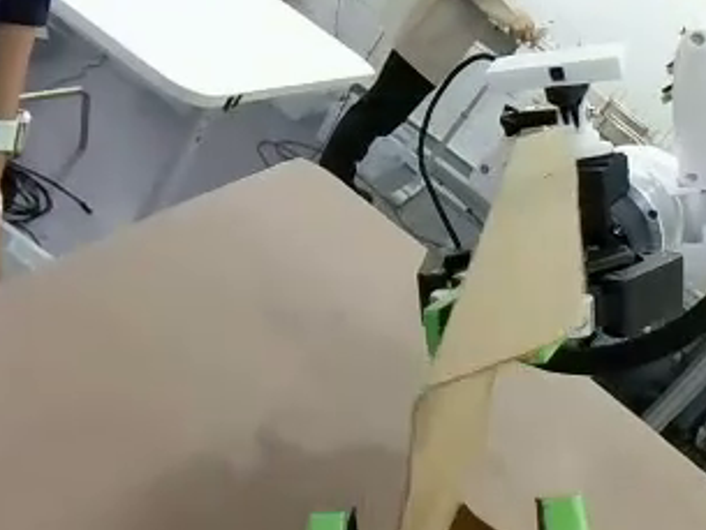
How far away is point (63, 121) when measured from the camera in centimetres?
223.8

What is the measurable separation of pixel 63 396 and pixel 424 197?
10.281 ft

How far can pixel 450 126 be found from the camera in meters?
3.60

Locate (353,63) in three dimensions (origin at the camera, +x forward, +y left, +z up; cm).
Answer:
(127.7, 0.3, 31.1)

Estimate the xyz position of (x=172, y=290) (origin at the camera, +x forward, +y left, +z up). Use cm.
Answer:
(55.5, 12.1, -1.6)

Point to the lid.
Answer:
(489, 334)

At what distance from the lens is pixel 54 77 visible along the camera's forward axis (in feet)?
8.04

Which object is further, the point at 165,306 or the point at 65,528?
the point at 165,306

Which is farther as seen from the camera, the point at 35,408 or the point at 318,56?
the point at 318,56

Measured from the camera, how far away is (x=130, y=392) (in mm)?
456

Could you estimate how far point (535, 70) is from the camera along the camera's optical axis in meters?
0.45

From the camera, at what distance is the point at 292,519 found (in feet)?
1.47

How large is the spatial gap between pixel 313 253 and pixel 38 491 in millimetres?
385

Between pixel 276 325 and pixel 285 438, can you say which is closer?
pixel 285 438

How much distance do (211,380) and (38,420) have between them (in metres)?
0.13

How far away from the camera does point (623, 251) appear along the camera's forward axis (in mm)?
427

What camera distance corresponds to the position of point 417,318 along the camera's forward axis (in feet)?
2.39

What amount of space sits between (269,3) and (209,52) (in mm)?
376
